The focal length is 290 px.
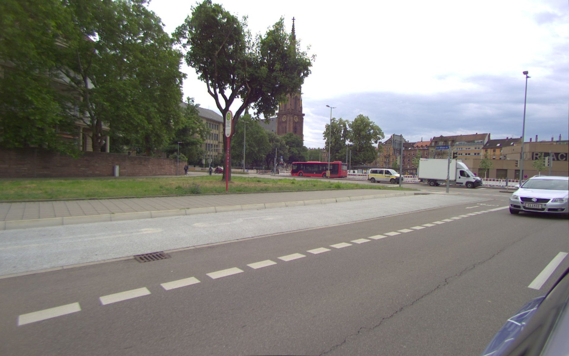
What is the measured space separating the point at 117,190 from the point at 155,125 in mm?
23286

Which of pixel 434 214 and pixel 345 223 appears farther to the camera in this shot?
pixel 434 214

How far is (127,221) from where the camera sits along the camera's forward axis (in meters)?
7.67

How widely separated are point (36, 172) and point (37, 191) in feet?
55.3

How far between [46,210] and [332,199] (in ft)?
33.3

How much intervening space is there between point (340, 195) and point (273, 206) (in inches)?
186

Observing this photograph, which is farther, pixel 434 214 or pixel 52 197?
pixel 434 214

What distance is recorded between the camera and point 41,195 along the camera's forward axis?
9.55m

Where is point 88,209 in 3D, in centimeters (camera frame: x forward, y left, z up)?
(803, 524, -93)

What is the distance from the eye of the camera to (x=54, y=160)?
2459 cm

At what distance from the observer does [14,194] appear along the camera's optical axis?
9573 millimetres

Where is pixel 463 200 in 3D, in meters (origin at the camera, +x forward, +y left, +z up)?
(15.18, -9.42, -1.31)

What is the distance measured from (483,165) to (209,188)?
5024 cm

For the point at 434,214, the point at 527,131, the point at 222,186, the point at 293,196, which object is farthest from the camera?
the point at 527,131

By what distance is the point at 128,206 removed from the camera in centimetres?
888

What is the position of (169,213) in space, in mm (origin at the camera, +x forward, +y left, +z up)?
(8614, 3255, -1093)

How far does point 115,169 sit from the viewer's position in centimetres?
3027

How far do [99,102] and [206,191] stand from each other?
55.4 ft

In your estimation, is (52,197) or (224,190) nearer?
(52,197)

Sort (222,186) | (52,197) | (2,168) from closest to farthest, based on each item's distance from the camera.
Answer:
1. (52,197)
2. (222,186)
3. (2,168)

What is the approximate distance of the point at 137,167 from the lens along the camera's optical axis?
111ft

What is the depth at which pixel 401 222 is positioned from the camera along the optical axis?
903cm

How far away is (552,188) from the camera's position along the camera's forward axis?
1056 centimetres
